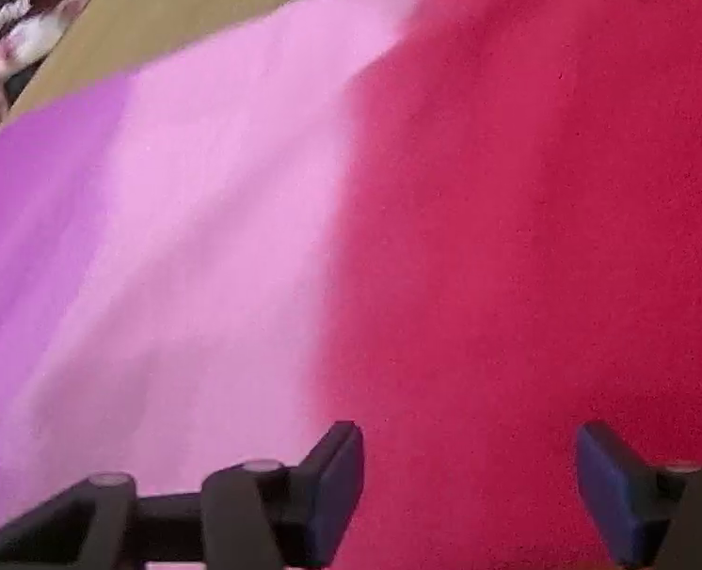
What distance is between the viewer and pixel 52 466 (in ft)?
1.033

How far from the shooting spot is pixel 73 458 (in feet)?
1.025

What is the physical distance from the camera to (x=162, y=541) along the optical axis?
9.2cm

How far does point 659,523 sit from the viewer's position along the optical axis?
0.086 m

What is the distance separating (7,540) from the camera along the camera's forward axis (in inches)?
3.10
